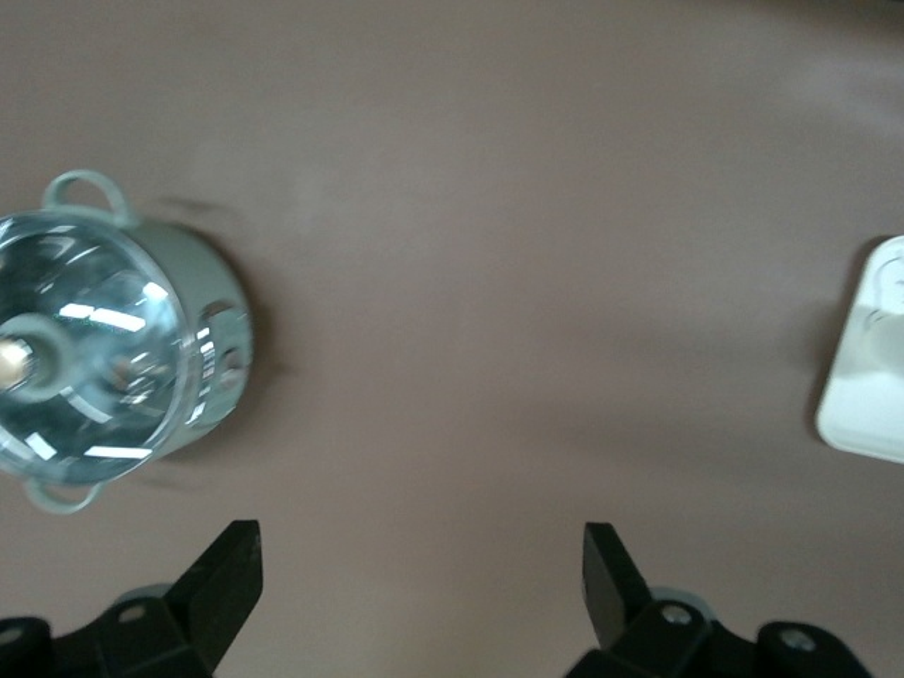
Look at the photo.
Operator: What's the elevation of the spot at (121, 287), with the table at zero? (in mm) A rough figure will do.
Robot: 56
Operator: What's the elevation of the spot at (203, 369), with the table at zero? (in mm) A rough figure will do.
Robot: 114
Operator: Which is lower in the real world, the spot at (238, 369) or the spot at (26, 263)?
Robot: spot at (238, 369)
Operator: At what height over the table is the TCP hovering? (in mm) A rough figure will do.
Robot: 421
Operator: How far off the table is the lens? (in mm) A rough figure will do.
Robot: 574
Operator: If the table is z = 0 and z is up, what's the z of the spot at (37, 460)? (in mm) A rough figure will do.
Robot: 119
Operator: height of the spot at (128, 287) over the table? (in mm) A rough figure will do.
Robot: 54
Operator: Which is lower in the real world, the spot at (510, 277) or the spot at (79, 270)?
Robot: spot at (510, 277)
